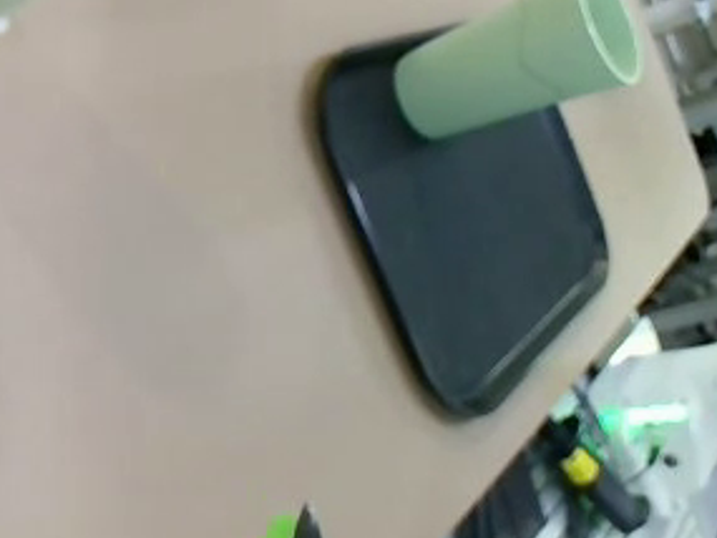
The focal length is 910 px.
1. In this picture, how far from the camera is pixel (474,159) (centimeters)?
70.7 centimeters.
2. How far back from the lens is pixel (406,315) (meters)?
0.572 meters.
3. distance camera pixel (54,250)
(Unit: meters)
0.405 meters.
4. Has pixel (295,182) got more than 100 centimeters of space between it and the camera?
No.
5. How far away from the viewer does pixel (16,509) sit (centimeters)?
35.9 centimeters.
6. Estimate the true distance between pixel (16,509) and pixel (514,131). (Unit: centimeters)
53.8 centimeters.
